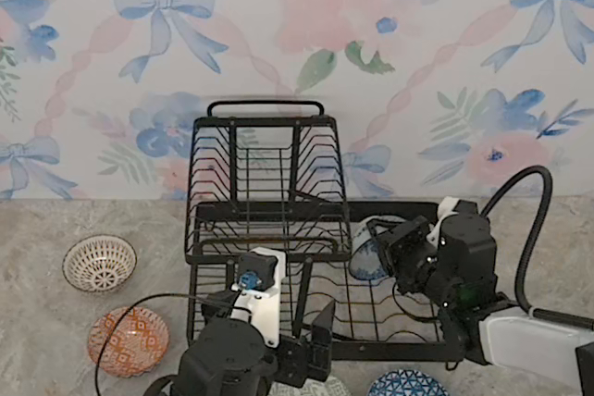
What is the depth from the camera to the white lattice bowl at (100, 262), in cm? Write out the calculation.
Real size ≈ 11.7 cm
Edges: (62, 262), (137, 262)
Size in the image = 137 - 62 = 75 px
Focal length ≈ 690 px
Depth = focal length × real size / size in the image = 690 × 11.7 / 75 = 107.6 cm
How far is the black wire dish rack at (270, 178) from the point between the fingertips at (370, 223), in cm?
15.6
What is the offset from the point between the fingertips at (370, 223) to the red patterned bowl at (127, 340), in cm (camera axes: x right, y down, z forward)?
-35.5, 17.2, 4.8
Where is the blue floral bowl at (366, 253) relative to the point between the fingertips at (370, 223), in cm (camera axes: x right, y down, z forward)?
-0.7, 4.4, -1.0
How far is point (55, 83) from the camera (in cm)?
107.5
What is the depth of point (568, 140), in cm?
115.5
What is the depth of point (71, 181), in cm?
123.4
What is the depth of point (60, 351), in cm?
103.9
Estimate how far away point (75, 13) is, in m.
0.991
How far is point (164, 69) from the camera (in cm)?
105.5
